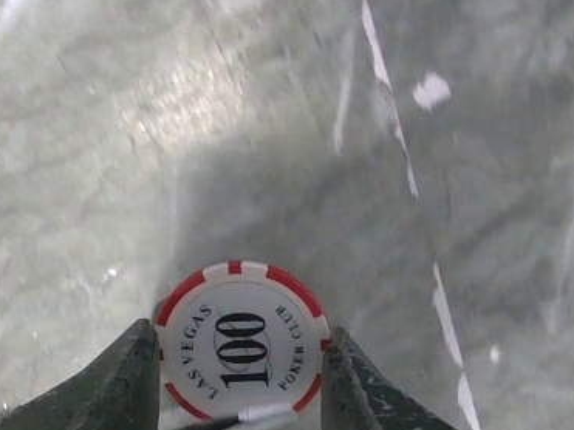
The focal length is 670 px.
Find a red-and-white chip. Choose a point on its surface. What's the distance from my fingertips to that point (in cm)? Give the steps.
Where the fingertips would meet: pixel (246, 338), depth ~ 14.9 cm
Red-and-white chip: pixel (240, 317), depth ~ 15.0 cm
Forward = object depth - fingertip depth = 15.0 - 14.9 = 0.1 cm
Right of the fingertips ~ -0.1 cm
Down from the fingertips ~ -0.4 cm
Total distance = sqrt(forward**2 + right**2 + down**2) = sqrt(0.1**2 + (-0.1)**2 + (-0.4)**2) = 0.4 cm
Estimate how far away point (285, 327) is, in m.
0.151
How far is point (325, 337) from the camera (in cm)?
15.1
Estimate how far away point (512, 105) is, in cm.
13.8
